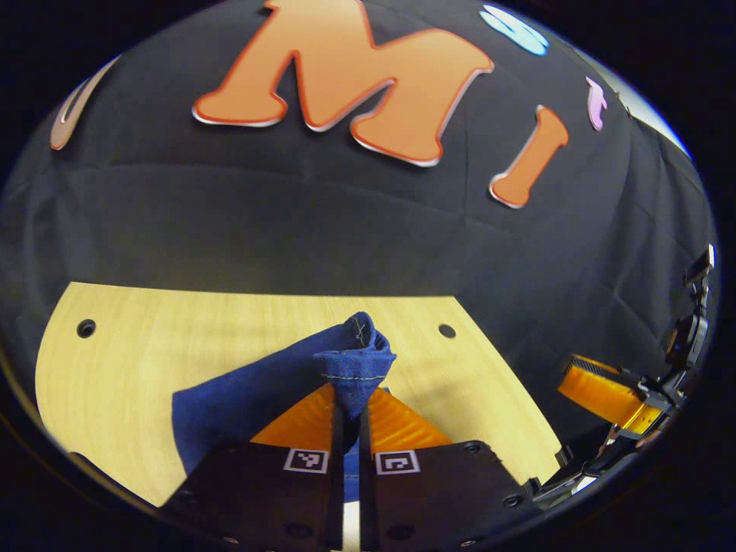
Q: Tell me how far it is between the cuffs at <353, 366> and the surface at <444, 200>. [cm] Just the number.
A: 42.7
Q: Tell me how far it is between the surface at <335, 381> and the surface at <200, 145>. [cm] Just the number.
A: 35.5
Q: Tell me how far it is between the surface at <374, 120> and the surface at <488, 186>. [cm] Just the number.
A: 29.1
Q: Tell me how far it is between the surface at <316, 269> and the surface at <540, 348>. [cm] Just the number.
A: 90.3
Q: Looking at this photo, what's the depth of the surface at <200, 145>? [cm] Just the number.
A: 22.9
